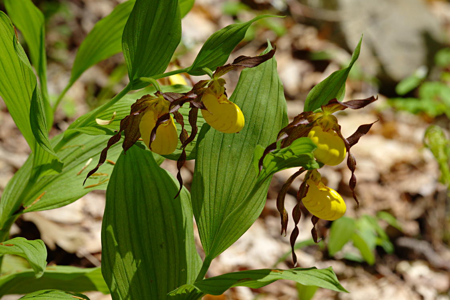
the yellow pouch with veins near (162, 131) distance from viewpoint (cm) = 28.6
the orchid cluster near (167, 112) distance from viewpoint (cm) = 29.2
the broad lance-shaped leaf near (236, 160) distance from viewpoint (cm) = 31.9
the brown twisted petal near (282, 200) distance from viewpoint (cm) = 31.2
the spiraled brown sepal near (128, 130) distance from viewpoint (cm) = 30.0
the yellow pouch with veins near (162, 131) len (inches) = 1.2
